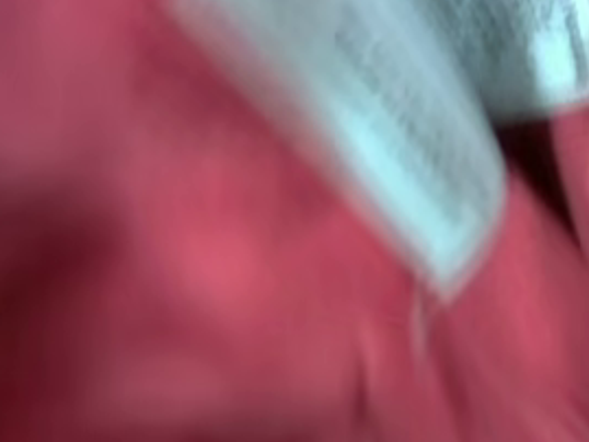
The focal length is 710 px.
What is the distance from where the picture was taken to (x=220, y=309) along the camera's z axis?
0.152 meters

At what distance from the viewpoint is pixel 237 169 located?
146 millimetres

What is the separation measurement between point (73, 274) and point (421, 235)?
0.075 metres

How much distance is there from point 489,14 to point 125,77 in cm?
7.1

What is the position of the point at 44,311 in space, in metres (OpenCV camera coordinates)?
(-0.054, 0.020, 0.162)

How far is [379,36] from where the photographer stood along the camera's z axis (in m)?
0.131

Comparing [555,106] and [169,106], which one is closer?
[555,106]

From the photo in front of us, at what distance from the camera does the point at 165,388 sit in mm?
159

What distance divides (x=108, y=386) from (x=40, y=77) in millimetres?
66

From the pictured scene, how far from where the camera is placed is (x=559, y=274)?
13.3 centimetres

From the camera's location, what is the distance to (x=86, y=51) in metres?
0.148

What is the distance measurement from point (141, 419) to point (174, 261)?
0.038m

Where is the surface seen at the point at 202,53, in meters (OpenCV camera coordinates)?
(-0.017, -0.031, 0.142)

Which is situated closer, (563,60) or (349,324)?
(563,60)

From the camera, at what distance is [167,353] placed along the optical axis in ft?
0.515

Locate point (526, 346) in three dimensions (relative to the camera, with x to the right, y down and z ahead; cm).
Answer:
(4.6, 2.5, 13.6)

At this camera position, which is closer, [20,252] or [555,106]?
[555,106]

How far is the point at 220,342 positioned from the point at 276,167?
4.0 cm

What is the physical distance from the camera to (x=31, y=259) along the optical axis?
6.34 inches

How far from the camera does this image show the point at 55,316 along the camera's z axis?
0.532 ft

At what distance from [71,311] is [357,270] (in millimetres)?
64
